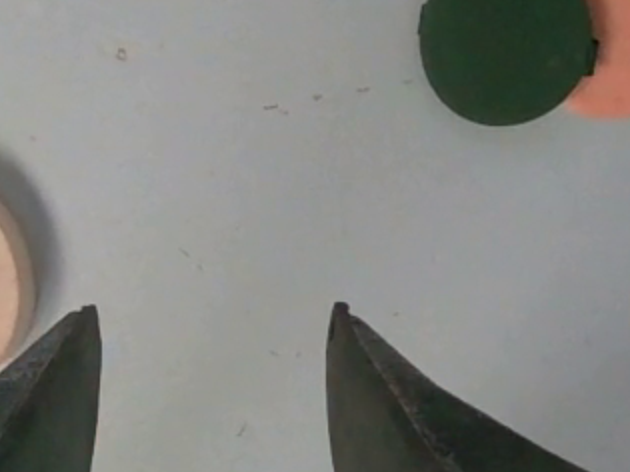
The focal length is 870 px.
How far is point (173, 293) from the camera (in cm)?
31.9
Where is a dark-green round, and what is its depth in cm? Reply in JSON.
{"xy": [503, 21], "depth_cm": 25.6}
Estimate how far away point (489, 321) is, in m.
0.292
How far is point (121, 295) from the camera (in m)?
0.324
